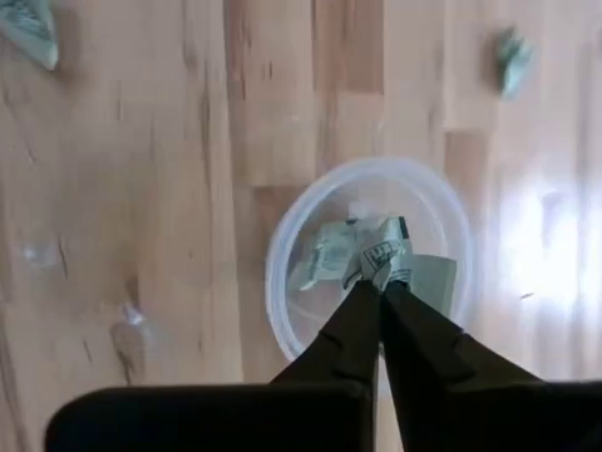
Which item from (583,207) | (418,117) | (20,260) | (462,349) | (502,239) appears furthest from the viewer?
(583,207)

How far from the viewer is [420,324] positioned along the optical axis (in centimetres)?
7.7

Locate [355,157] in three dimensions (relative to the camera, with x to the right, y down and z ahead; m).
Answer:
(0.031, -0.038, 0.226)

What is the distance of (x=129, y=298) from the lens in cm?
19.0

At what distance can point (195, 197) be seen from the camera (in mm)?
197

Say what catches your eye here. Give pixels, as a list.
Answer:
- clear bin [369, 271]

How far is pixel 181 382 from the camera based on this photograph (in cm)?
20.0

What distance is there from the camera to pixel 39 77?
0.565 ft

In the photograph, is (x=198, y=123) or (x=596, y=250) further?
(x=596, y=250)

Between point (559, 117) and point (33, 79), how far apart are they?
0.32m

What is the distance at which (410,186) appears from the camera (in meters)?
0.19

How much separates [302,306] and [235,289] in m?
0.04

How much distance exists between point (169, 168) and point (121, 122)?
2.7 cm

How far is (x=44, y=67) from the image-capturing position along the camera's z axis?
172 mm

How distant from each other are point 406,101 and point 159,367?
0.19 m

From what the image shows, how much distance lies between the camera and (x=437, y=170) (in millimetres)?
247

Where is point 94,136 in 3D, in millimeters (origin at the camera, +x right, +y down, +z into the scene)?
(-86, -38, 181)

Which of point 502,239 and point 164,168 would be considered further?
point 502,239
